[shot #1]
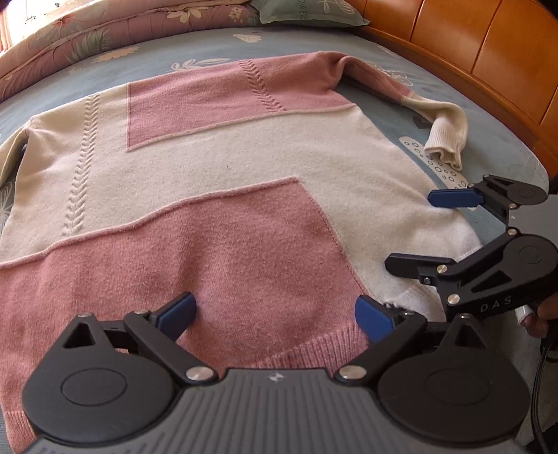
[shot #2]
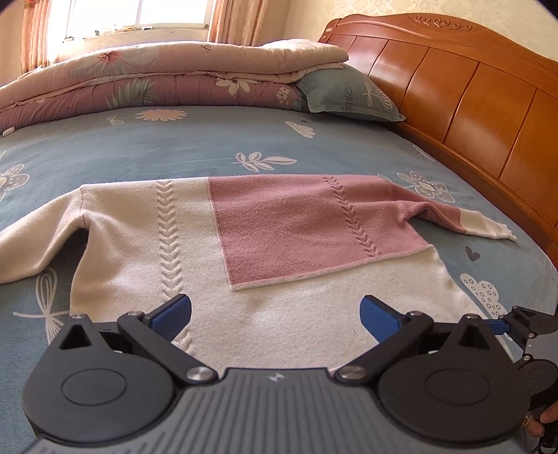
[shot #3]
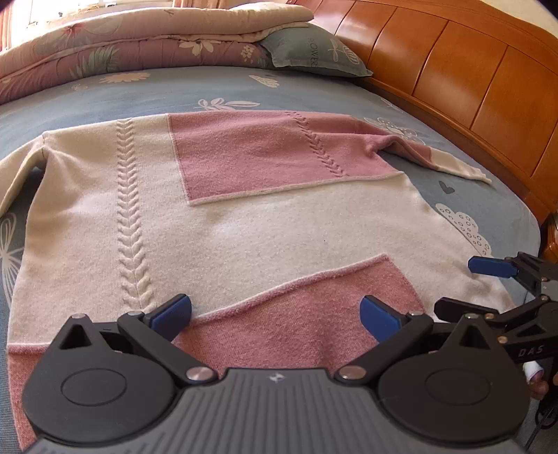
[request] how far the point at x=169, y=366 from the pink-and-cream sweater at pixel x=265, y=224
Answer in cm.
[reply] about 15.2 centimeters
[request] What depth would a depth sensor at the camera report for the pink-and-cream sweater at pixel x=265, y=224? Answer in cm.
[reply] about 20.6 centimeters
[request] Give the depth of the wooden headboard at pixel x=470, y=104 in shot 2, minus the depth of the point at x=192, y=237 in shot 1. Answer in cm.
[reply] 46.6 centimeters
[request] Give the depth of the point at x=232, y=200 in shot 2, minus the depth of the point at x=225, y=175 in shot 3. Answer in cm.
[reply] 7.1 centimeters
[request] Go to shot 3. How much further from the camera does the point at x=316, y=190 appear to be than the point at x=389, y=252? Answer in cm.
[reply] about 4.1 centimeters
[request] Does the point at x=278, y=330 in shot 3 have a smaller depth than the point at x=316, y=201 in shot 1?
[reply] yes
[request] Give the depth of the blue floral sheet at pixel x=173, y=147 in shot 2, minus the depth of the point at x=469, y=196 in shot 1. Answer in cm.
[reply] 26.6 centimeters
